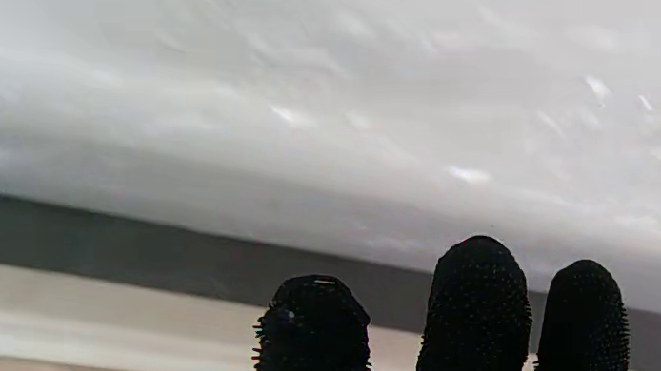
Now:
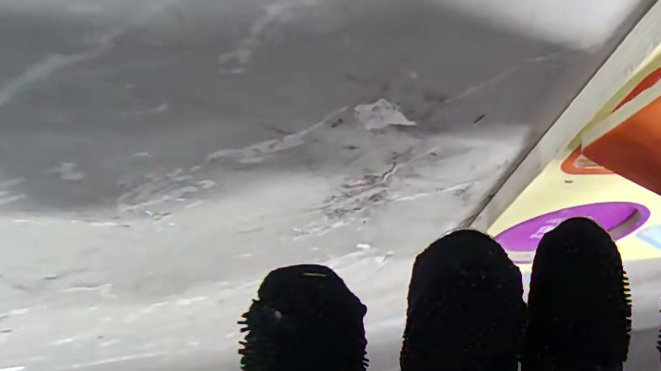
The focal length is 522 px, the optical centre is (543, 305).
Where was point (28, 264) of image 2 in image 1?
out of view
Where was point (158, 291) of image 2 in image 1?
out of view
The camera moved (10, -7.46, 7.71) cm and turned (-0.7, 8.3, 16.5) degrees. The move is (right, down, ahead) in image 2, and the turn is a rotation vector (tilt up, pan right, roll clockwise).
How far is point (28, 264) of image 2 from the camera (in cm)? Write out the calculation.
In image 1: out of view, so can't triangulate
Depth by eye: about 10.5 cm
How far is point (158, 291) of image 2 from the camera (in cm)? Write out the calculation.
In image 1: out of view, so can't triangulate
Depth by eye: about 13.7 cm
